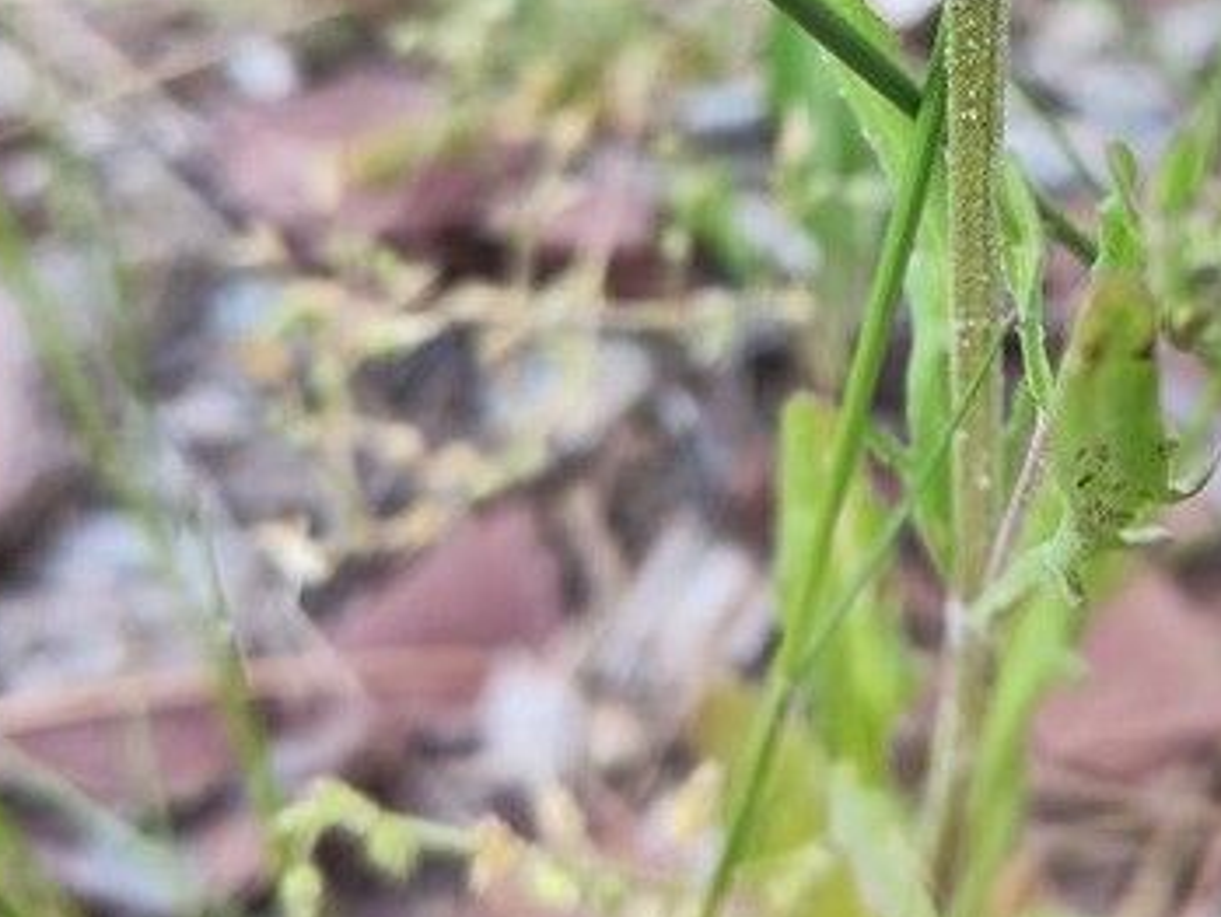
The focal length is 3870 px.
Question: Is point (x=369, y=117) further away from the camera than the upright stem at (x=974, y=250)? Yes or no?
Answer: yes

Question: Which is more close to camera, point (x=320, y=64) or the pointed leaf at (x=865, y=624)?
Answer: the pointed leaf at (x=865, y=624)

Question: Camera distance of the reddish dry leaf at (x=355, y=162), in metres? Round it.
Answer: roughly 0.40 metres

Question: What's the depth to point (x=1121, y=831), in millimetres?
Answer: roughly 355 millimetres

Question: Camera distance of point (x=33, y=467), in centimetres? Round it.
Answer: roughly 37 centimetres

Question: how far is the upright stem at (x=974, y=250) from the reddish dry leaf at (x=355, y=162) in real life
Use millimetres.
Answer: roughly 145 millimetres

